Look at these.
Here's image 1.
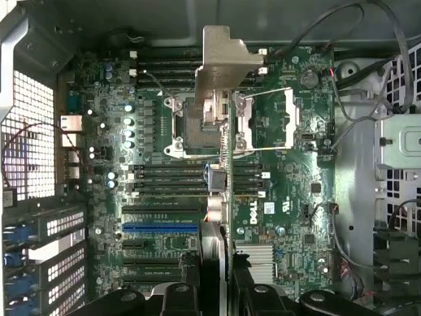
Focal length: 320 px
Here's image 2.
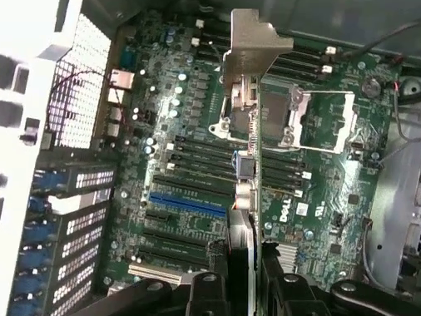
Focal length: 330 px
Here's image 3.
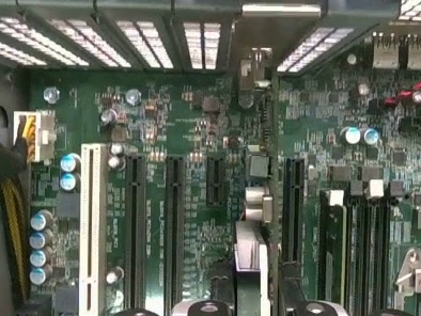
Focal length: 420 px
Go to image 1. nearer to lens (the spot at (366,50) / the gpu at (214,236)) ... gpu at (214,236)
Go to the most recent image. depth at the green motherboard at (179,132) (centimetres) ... 22.0
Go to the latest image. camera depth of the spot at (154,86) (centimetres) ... 21.9
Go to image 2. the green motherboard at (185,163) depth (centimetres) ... 36.4
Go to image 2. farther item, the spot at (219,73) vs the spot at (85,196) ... spot at (219,73)
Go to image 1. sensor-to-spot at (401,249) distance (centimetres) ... 29.6
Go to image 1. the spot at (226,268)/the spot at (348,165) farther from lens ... spot at (348,165)
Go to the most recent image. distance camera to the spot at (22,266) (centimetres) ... 21.5
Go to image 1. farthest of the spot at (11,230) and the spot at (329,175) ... spot at (329,175)
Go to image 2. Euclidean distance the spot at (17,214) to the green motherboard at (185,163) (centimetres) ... 17.6
